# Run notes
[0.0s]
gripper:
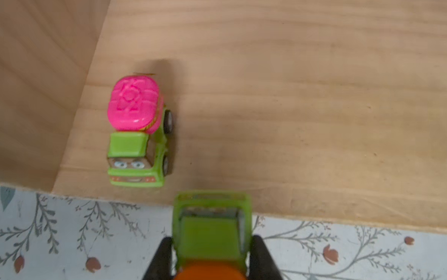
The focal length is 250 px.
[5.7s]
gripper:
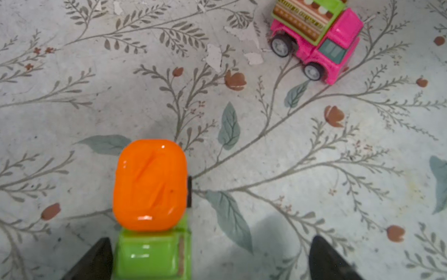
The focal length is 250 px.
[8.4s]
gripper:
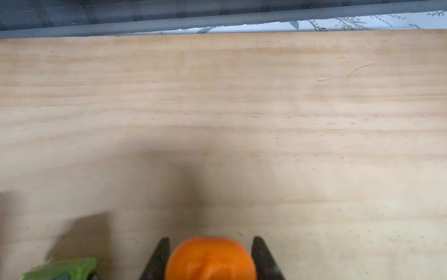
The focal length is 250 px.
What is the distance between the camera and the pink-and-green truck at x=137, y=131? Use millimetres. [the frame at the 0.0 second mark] 127 mm
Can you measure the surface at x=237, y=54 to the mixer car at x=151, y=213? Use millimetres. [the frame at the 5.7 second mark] 98 mm
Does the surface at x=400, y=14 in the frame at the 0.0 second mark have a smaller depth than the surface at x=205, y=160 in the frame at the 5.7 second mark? no
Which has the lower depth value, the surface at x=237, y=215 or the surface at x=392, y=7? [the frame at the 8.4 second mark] the surface at x=237, y=215
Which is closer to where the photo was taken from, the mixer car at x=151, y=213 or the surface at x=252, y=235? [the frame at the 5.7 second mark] the mixer car at x=151, y=213
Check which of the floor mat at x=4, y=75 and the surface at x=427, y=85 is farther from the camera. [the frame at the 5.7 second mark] the surface at x=427, y=85
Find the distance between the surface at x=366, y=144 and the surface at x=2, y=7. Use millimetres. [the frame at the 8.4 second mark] 390 mm
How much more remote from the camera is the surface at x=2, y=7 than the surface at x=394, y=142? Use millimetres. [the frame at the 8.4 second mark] 102 mm
